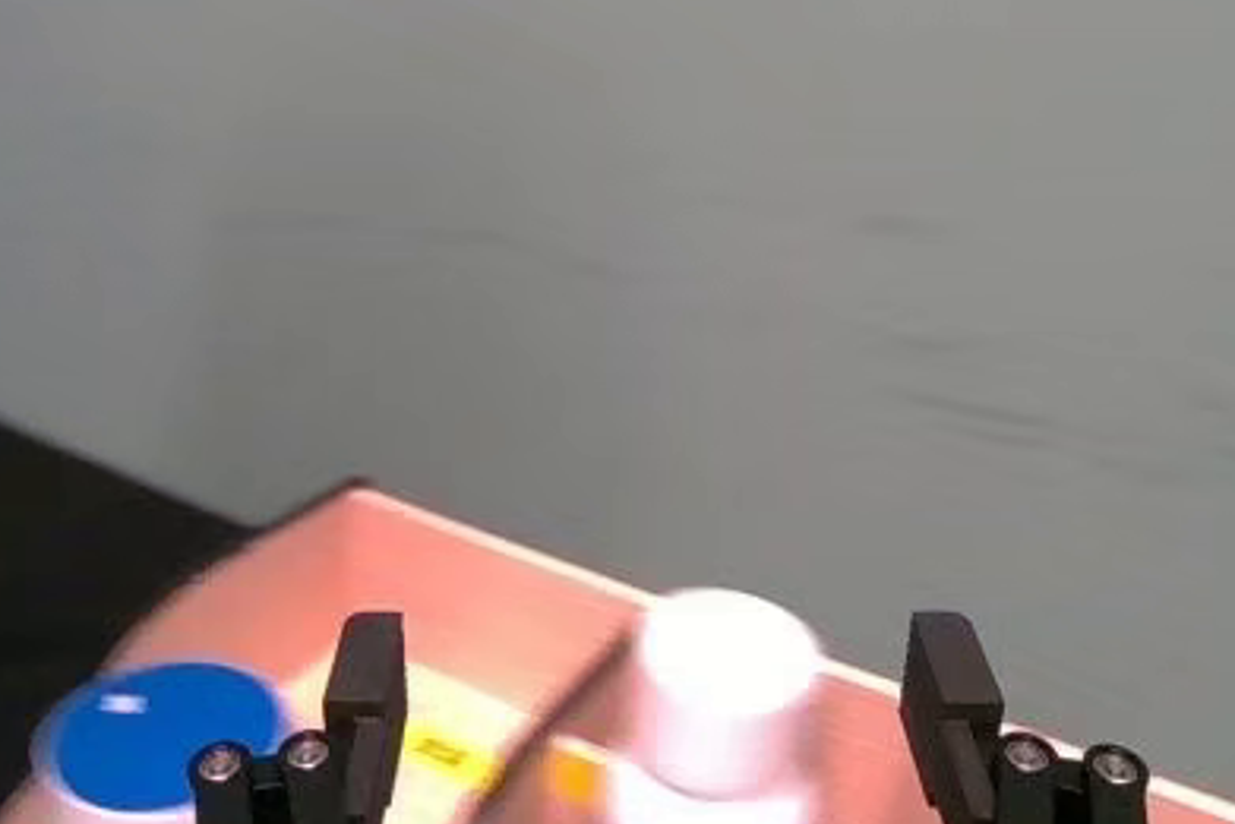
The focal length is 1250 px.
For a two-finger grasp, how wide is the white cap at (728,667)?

Approx. 3.3 centimeters.

